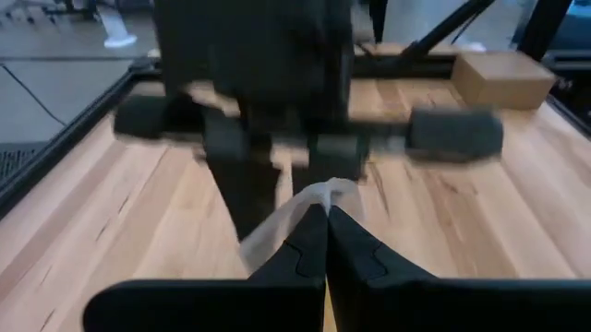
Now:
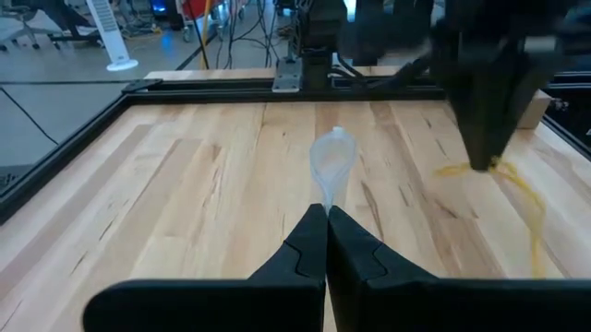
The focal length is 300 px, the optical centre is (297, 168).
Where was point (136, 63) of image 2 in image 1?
[134, 38]
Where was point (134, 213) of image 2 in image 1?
[150, 187]
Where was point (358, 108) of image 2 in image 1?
[364, 86]
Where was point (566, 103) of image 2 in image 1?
[570, 83]
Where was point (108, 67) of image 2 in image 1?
[106, 43]
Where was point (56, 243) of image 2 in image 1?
[79, 215]
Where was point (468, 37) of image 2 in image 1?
moved
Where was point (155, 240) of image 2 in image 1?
[172, 212]
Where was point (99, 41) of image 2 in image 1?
[95, 15]
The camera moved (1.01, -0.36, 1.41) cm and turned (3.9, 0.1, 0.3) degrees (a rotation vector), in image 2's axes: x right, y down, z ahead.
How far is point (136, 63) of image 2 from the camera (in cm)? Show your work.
In image 1: (134, 38)
Lens distortion: small
Without the rotation = (134, 38) rotated by (-3.9, -0.1, -0.3) degrees = (137, 62)
Shift in x = 137 - 136 = 1 px, too small to triangulate
Estimated depth ~ 299.7 cm
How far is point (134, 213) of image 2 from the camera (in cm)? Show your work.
In image 1: (150, 187)
Lens distortion: small
Without the rotation = (150, 187) rotated by (-3.9, -0.1, -0.3) degrees = (149, 208)
Shift in x = 149 - 134 = 15 px
Pixels from centre = 149 - 297 = -148 px
Depth = (focal length * move right - pixels from centre * move ahead) / shift = (300 * 1.01 - (-148) * 1.41) / 15 = (303 - (-208.68)) / 15 = 511.68 / 15 = 34.1 cm
